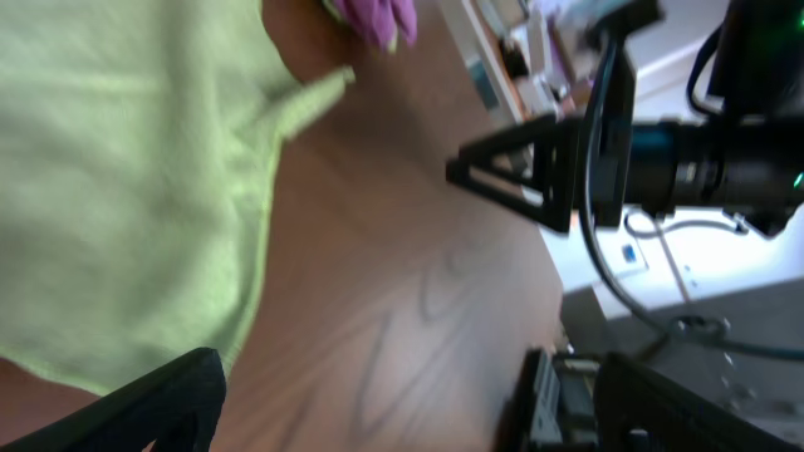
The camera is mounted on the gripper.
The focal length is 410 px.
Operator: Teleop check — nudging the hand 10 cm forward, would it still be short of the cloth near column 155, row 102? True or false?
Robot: true
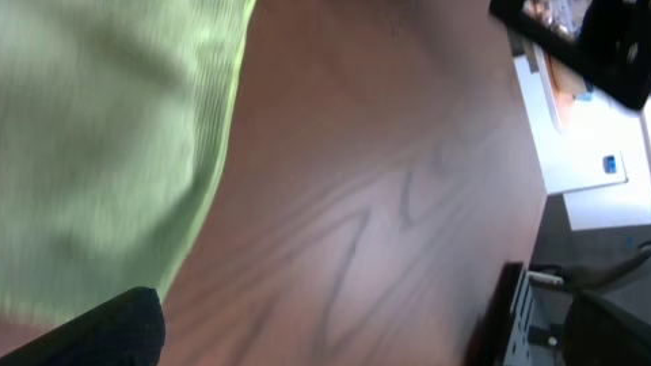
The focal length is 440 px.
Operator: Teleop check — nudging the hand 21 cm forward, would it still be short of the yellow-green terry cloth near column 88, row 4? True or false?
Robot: false
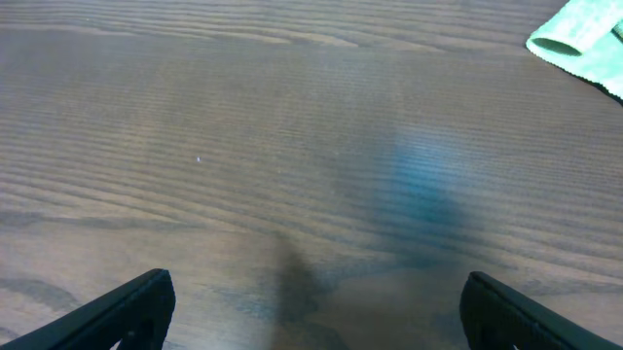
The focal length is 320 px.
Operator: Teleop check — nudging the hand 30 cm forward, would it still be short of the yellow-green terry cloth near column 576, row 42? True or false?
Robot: false
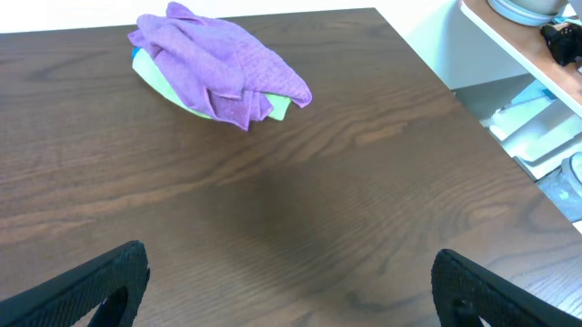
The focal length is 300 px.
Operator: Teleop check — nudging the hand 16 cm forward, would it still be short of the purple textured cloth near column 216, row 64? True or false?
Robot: true
